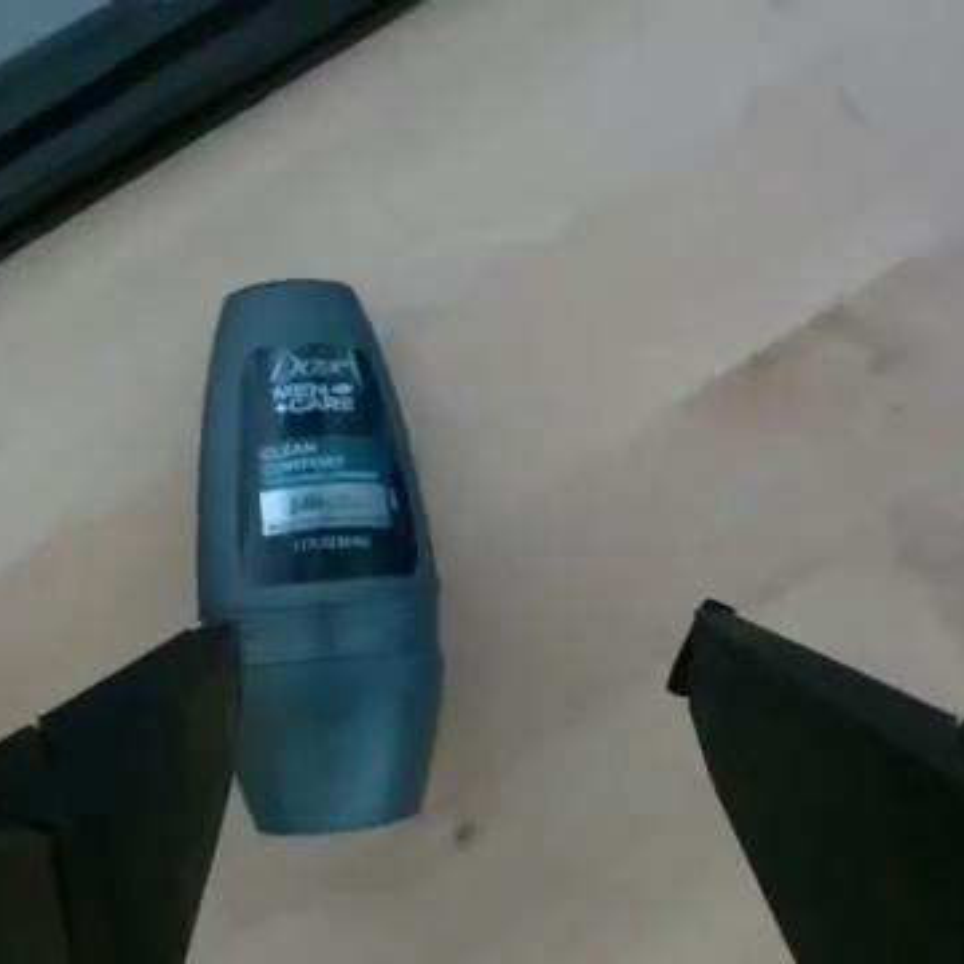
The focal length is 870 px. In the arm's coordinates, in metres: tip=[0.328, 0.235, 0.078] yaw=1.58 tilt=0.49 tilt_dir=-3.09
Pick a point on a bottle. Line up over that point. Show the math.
Bottle: pixel (314, 563)
Spot straight below the gripper: (442, 634)
Error right in the picture ≈ -0.022 m
Error up in the picture ≈ 0.012 m
Picture right, in the arm's axes = (cos(yaw), sin(yaw)) = (cos(1.58), sin(1.58)) = (-0.009, 1.000)
Picture up, in the arm's axes = (-sin(yaw), cos(yaw)) = (-1.000, -0.009)
Move = error right × picture right + error up × picture up = -0.022 × (-0.009, 1.000) + 0.012 × (-1.000, -0.009) = (-0.012, -0.022) m
Target = tip + move = (0.328, 0.235) + (-0.012, -0.022) = (0.316, 0.213) m
Distance to move = √((-0.012)² + (-0.022)²) = 0.025 m
Already lined up (within 0.02 m)? 0.025 ≥ 0.02, so no
